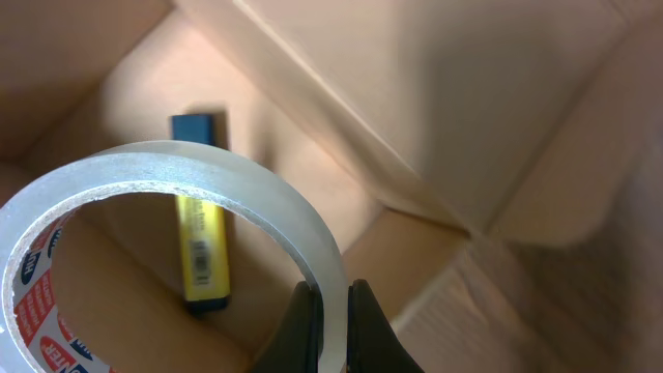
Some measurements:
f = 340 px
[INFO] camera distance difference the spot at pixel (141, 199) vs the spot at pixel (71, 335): 4 inches.
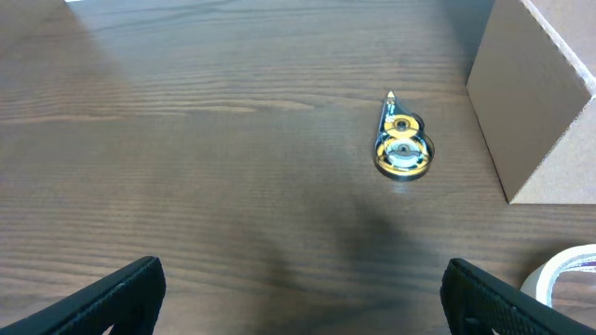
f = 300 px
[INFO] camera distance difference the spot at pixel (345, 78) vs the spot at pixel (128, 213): 3 inches.
